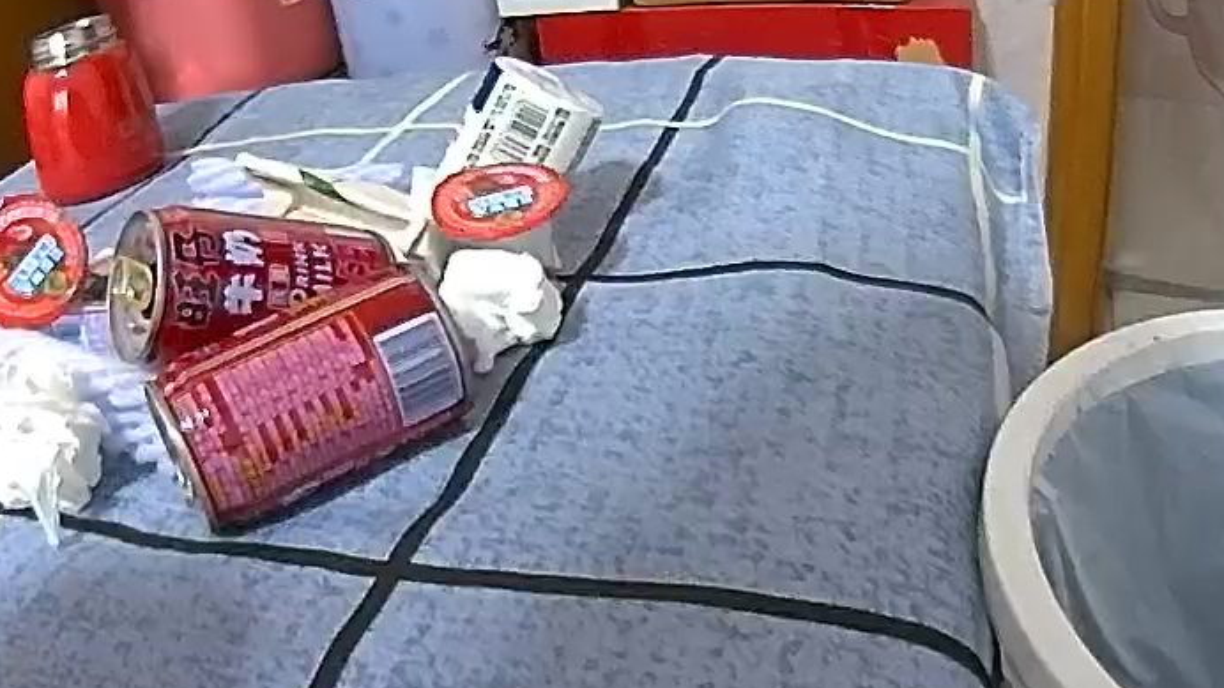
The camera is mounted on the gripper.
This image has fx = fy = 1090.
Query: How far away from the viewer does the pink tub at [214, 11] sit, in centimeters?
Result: Close to 89.9 centimeters.
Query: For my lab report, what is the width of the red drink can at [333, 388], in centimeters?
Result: 4.8 centimeters wide.
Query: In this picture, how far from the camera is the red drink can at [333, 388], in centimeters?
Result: It's about 28.7 centimeters away.
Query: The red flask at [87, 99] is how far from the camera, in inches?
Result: 21.4 inches, roughly.
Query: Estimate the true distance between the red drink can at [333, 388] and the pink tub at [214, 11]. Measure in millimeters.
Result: The distance is about 816 millimeters.
